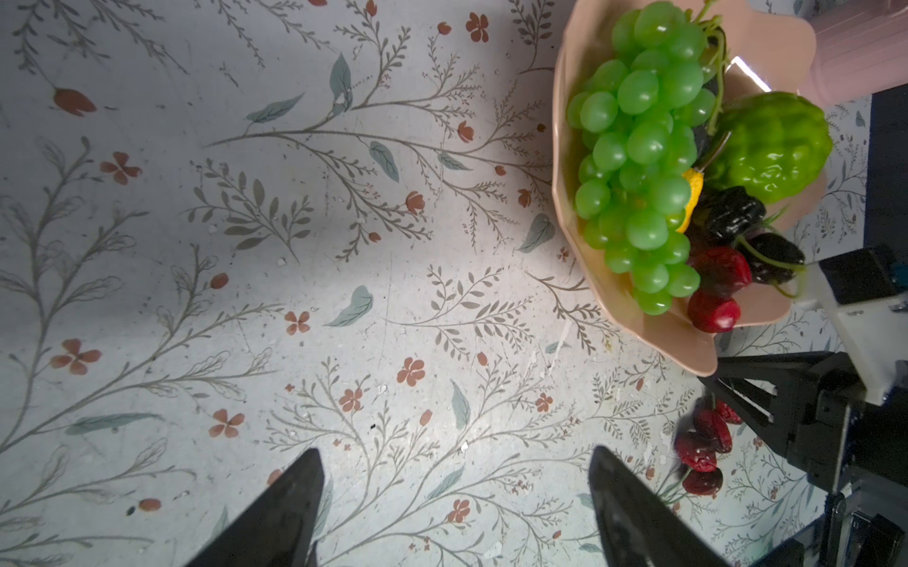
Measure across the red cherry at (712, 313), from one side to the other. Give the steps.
Actual size ≈ 2.2 cm
Edge pixels: (707, 332), (717, 297)
Size in pixels = √((717 − 707)² + (332 − 297)²) = 36 px
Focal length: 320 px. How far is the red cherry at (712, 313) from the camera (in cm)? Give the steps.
Depth = focal length × actual size / size in pixels = 320 × 2.2 / 36 = 19.6 cm
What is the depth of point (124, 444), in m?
0.139
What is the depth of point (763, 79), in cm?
23.3
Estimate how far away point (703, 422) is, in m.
0.301
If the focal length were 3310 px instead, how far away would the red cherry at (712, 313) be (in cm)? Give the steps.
Depth = focal length × actual size / size in pixels = 3310 × 2.2 / 36 = 202.3 cm
